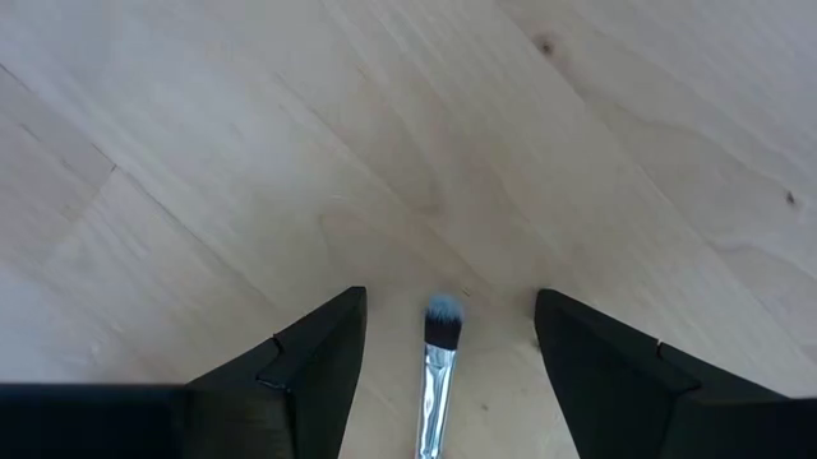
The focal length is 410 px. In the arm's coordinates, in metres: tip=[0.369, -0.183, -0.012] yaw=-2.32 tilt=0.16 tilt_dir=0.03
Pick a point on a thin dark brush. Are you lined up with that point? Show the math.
Thin dark brush: at (441, 364)
Spot straight below the gripper: (450, 305)
Error right in the picture: about -0.002 m
Error up in the picture: about -0.011 m
Picture right, in the arm's axes = (cos(yaw), sin(yaw)) = (cos(-2.32), sin(-2.32)) = (-0.681, -0.732)
Picture up, in the arm's axes = (-sin(yaw), cos(yaw)) = (0.732, -0.681)
Move = error right * picture right + error up * picture up = -0.002 * (-0.681, -0.732) + (-0.011) * (0.732, -0.681) = (-0.007, 0.009) m
Target = tip + move = (0.369, -0.183) + (-0.007, 0.009) = (0.362, -0.174) m
Distance to move = sqrt((-0.007)^2 + 0.009^2) = 0.011 m
Lined up (within 0.02 m)? 0.011 < 0.02, so yes
